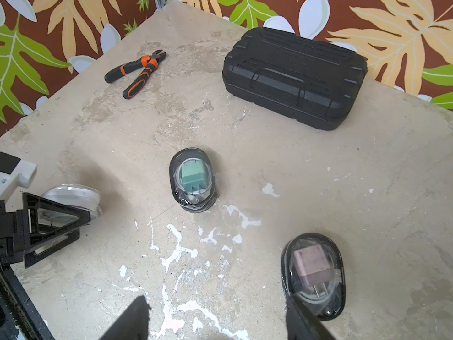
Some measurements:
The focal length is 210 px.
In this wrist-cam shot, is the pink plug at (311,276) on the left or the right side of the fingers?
Right.
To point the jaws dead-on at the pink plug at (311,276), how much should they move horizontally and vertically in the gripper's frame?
Right 0.127 m, down 0.137 m.
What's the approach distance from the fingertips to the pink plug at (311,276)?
Roughly 0.141 m.
